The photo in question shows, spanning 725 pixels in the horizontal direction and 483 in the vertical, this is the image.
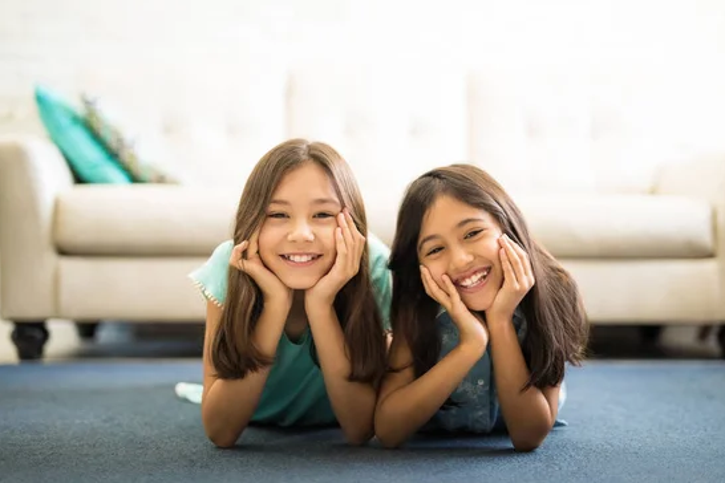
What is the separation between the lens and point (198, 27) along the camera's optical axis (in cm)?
324

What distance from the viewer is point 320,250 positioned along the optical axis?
116cm

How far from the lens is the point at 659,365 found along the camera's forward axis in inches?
84.2

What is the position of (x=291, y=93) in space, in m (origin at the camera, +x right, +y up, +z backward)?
(-0.26, 0.55, -2.93)

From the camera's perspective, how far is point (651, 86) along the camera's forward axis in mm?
2882

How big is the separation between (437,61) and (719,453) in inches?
86.0

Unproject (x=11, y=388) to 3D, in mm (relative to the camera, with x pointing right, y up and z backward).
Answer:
(-780, -326, -1765)

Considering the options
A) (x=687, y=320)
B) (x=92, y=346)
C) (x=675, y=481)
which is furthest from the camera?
(x=92, y=346)

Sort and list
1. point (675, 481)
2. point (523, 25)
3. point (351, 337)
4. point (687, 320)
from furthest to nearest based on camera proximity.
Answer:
point (523, 25) → point (687, 320) → point (351, 337) → point (675, 481)

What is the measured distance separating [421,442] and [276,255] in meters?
0.38

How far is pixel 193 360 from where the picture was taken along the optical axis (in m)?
2.34

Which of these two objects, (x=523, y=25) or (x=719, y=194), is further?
(x=523, y=25)

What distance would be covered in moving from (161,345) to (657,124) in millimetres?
1941

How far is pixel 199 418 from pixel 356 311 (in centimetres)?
44

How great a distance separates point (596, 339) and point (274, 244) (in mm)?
2070

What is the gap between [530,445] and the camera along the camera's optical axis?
3.82 feet

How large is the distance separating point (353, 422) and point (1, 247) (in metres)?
1.44

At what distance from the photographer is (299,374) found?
1.34 metres

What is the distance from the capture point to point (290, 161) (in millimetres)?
1190

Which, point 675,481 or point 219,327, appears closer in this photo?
point 675,481

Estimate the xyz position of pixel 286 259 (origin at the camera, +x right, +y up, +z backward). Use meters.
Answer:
(-0.11, -0.03, -1.17)

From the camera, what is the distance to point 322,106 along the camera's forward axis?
9.45ft

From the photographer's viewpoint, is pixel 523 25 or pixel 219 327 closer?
pixel 219 327
